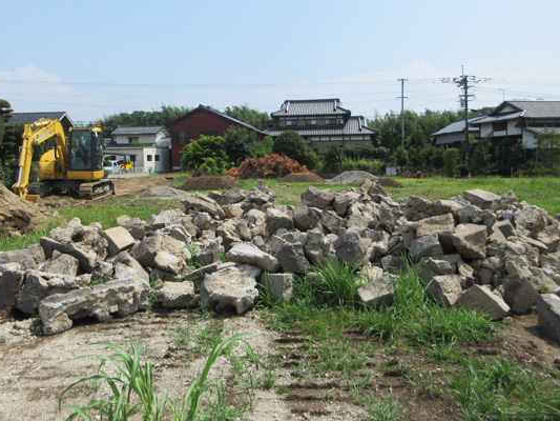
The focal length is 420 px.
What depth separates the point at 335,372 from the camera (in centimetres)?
281

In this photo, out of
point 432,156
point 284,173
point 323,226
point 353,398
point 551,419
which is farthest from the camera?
point 432,156

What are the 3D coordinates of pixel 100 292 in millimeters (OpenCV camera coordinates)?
(-1577, 714, 3678)

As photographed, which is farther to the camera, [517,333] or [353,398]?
[517,333]

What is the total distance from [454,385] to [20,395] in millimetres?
2628

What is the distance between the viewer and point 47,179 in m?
14.2

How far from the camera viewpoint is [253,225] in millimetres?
5939

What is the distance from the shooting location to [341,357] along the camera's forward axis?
2938mm

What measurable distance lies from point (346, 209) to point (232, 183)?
39.9ft

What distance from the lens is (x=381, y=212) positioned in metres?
5.54

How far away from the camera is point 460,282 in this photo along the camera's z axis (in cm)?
404

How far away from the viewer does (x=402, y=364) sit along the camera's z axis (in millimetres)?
2854

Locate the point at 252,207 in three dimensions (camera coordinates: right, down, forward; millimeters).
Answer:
(-469, -45, 7230)

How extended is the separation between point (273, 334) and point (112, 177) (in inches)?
1168

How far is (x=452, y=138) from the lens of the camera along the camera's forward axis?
140 feet

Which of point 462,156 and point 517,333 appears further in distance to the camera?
point 462,156

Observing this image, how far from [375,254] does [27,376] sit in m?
3.38

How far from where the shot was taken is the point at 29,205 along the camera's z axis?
7364mm

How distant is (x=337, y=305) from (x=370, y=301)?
0.32 m

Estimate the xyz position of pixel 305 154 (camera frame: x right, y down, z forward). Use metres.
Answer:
(1.74, -3.89, 29.36)

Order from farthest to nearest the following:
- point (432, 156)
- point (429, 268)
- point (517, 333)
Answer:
1. point (432, 156)
2. point (429, 268)
3. point (517, 333)

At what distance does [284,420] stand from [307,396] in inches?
11.0
